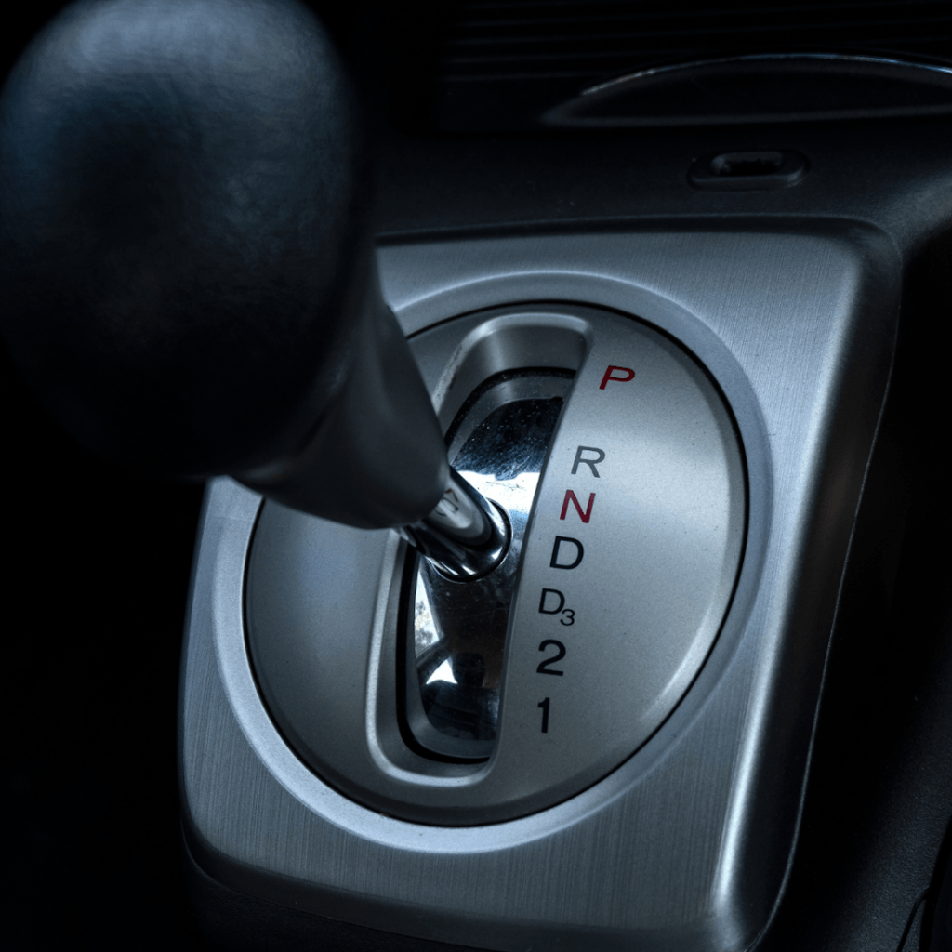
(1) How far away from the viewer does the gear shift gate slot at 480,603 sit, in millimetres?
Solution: 367 millimetres
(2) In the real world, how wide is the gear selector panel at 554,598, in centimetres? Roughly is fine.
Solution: 12 centimetres
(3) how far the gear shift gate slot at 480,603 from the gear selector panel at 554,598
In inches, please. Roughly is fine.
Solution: 1 inch
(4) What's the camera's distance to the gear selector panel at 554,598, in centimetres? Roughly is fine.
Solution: 34 centimetres
